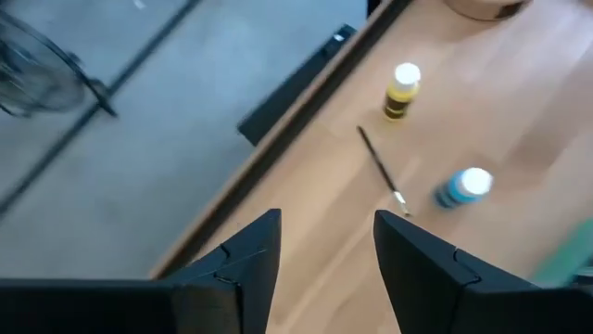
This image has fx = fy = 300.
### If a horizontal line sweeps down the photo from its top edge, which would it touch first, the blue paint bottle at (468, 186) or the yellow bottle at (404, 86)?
the yellow bottle

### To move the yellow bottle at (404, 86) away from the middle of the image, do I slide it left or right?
right

